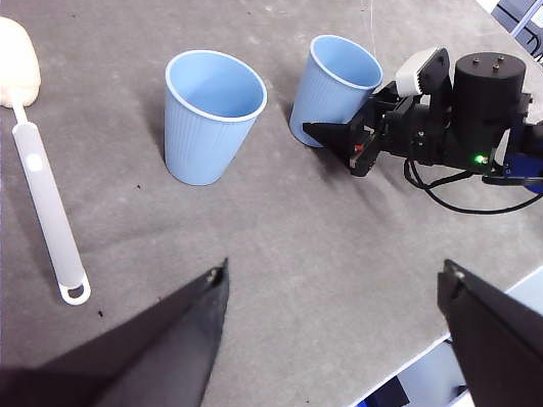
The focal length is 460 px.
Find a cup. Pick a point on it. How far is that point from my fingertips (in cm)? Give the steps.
Where the fingertips would meet: pixel (334, 277), depth: about 13.3 cm
Cup: pixel (215, 93), depth: about 43.8 cm
Ahead = object depth - fingertip depth = 43.8 - 13.3 = 30.5 cm
Right of the fingertips: about -11.2 cm
Down from the fingertips: about -11.2 cm
Total distance = sqrt(ahead^2 + right^2 + down^2) = sqrt(30.5^2 + (-11.2)^2 + (-11.2)^2) = 34.4 cm
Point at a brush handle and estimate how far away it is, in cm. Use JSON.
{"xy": [62, 249], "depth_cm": 34.7}
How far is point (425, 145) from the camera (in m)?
0.432
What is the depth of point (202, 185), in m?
0.448
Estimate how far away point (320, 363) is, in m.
0.391
